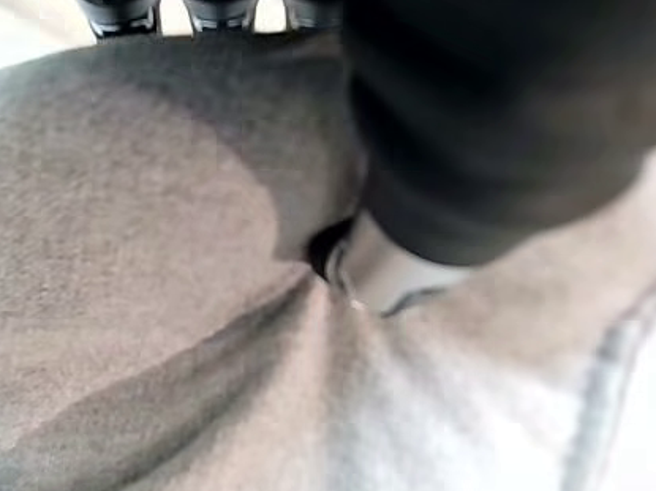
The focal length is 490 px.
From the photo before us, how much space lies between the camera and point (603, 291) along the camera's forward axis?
0.474 feet

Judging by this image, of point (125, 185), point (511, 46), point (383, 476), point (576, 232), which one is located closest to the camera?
point (511, 46)

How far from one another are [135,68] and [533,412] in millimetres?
121

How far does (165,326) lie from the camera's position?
86 mm

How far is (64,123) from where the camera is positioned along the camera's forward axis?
0.087m

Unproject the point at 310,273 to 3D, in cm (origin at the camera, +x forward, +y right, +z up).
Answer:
(10.2, -0.4, -0.6)

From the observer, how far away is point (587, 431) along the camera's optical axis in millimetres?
124

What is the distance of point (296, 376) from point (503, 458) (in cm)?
6.1

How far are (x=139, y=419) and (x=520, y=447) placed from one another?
90 mm

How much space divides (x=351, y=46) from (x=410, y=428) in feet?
0.288

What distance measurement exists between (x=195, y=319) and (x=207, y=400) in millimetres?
16

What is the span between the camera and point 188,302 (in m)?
0.086

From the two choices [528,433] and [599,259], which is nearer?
[528,433]

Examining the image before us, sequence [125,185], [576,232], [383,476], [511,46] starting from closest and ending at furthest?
[511,46] → [125,185] → [383,476] → [576,232]

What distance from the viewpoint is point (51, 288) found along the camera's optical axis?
0.270 ft

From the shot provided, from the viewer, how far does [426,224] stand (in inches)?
2.82

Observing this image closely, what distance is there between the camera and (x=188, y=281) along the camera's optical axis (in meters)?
0.086

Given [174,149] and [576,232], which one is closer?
[174,149]

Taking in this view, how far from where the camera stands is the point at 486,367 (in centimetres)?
13.0

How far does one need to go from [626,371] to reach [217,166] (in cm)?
12.0

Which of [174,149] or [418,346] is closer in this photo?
[174,149]

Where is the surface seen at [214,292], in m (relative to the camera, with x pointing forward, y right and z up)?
(0.087, -0.020, -0.008)

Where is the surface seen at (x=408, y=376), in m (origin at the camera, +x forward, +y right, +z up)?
(0.121, 0.019, -0.031)
